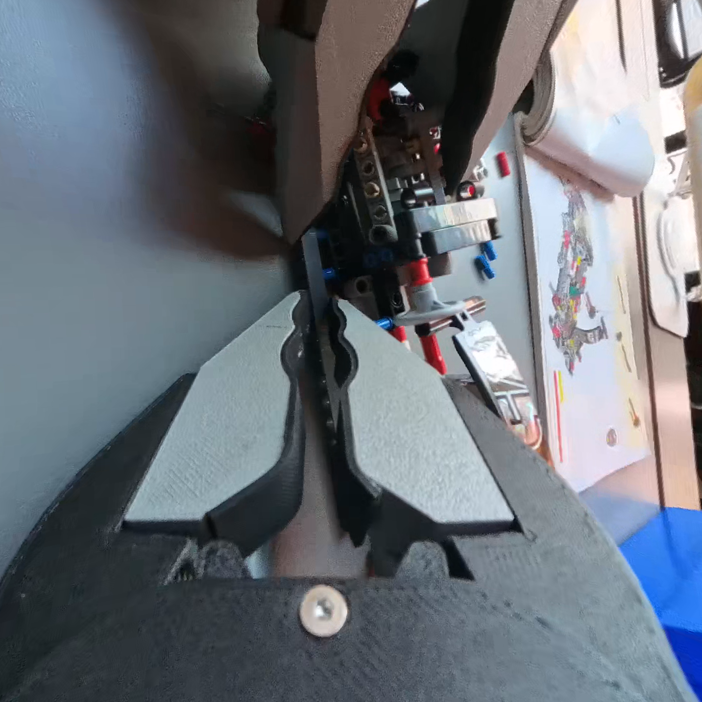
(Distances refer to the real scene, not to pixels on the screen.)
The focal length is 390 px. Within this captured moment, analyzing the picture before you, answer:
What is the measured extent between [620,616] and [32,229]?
0.470 ft

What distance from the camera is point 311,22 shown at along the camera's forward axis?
0.089 metres

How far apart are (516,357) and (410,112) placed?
0.553 ft

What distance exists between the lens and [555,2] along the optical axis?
124 mm

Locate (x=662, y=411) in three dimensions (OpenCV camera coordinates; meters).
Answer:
(0.346, 0.067, 0.478)

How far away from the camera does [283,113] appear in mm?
110

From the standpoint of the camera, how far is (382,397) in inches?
3.58

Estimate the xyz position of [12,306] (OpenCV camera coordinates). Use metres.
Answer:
(-0.087, -0.011, 0.093)

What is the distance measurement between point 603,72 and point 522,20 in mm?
327

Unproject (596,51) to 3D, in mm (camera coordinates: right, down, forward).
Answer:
(216, -268, 364)

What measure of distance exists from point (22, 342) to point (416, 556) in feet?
0.343

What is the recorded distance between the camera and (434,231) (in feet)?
0.431

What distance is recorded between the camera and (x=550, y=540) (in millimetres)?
66

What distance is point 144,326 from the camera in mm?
114

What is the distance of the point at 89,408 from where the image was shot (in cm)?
10.3

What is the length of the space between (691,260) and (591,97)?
39.7 cm

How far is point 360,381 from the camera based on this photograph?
9.5cm
